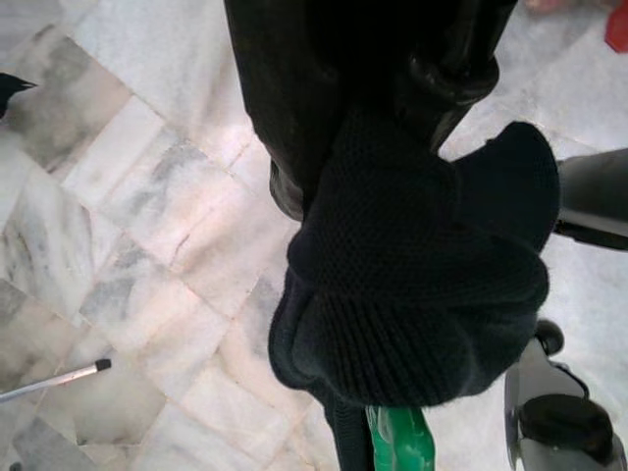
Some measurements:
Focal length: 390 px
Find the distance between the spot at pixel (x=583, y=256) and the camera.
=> 66.0 cm
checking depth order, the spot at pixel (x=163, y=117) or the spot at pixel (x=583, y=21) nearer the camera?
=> the spot at pixel (x=583, y=21)
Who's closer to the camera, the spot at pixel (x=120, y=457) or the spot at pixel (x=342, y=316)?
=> the spot at pixel (x=342, y=316)
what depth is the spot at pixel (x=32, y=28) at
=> 91.1 cm
